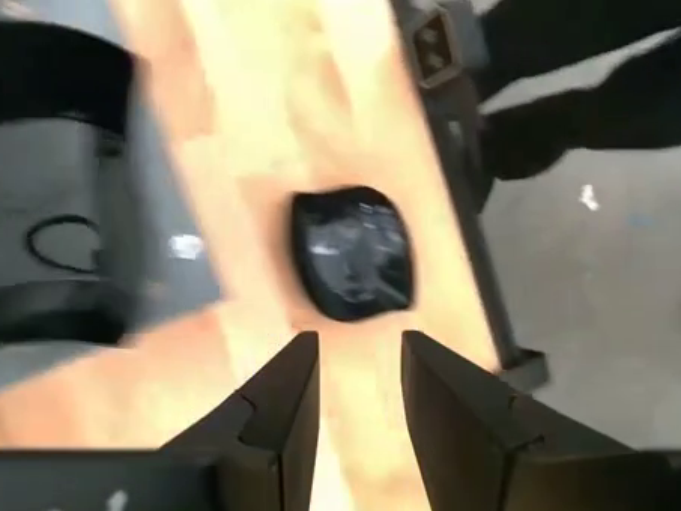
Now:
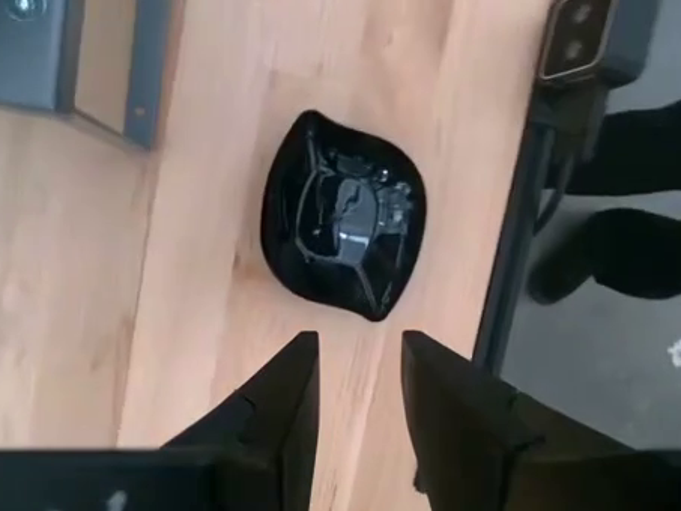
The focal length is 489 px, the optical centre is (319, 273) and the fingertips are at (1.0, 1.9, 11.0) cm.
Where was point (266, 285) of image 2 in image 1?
[323, 328]
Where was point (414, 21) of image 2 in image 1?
[318, 93]
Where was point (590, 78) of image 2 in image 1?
[456, 75]
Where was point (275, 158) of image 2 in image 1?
[291, 240]
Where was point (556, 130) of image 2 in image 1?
[453, 116]
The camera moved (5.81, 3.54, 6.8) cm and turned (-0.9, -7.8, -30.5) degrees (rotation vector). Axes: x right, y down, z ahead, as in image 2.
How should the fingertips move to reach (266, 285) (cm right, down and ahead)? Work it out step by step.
Same point in image 1: (323, 328)
Lens distortion: small
Corrected for the turn = (323, 328) rotated by (0.9, 7.8, 30.5) degrees = (360, 333)
Disparity in x = 360 - 266 = 94 px
Pixels from centre = 360 - 319 = 41 px
Depth = (focal length * move right - pixels from centre * move ahead) / disparity = (489 * 5.81 - 41 * 6.8) / 94 = (2841.09 - 278.8) / 94 = 2562.29 / 94 = 27.3 cm
Right of the camera = (x - centre x) * depth / focal length = (266 - 319) * 27.3 / 489 = -3.0 cm
Down from the camera = (y - centre y) * depth / focal length = (285 - 273) * 27.3 / 489 = 0.7 cm
From the fingertips = (right, down, depth) - fingertips = (-3.0, 0.7, 27.3) - (1.0, 1.9, 11.0) = (-4.0, -1.2, 16.3) cm
Between the fingers? no
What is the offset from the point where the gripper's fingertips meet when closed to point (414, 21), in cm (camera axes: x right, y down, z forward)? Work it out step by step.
Same point in image 1: (318, 93)
Lens distortion: small
Corrected for the turn = (318, 93) rotated by (0.9, 7.8, 30.5) degrees = (479, 123)
Disparity in y = 123 - 21 = 102 px
Pixels from centre = 123 - 273 = -150 px
Depth = (focal length * move down - pixels from centre * move ahead) / disparity = (489 * 3.54 - (-150) * 6.8) / 102 = (1731.06 - (-1020)) / 102 = 2751.06 / 102 = 27.0 cm
Right of the camera = (x - centre x) * depth / focal length = (414 - 319) * 27.0 / 489 = 5.2 cm
Down from the camera = (y - centre y) * depth / focal length = (21 - 273) * 27.0 / 489 = -13.9 cm
From the fingertips = (right, down, depth) - fingertips = (5.2, -13.9, 27.0) - (1.0, 1.9, 11.0) = (4.2, -15.8, 16.0) cm
Between the fingers? no
